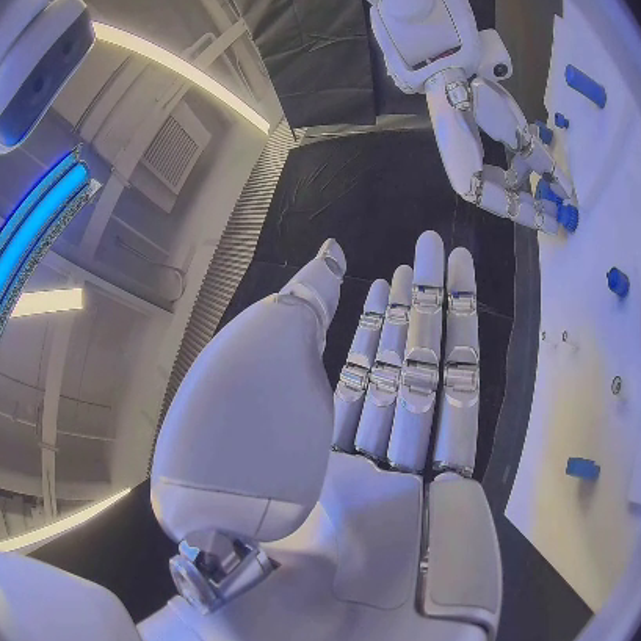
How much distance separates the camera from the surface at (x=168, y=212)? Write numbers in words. one hundred forty-nine centimetres
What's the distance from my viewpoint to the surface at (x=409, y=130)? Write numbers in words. ninety-four centimetres
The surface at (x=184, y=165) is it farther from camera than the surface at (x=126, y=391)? yes
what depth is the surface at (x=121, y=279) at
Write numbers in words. one hundred twenty-three centimetres
